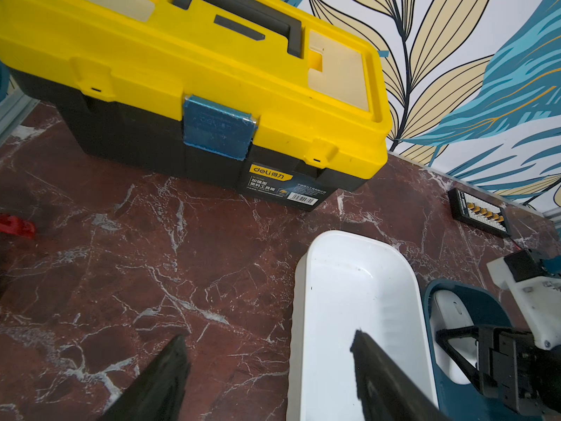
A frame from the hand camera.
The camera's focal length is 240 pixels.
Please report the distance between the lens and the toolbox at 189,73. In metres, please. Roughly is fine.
Estimated at 0.19 m.

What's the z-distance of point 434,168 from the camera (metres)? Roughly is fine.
I'd estimate 0.60 m.

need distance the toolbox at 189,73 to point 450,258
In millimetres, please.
The distance is about 522 mm.

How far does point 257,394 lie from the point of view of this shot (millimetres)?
Maybe 265 mm.

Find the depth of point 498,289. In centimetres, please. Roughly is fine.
Depth: 48 cm.

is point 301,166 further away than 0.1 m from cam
Yes.

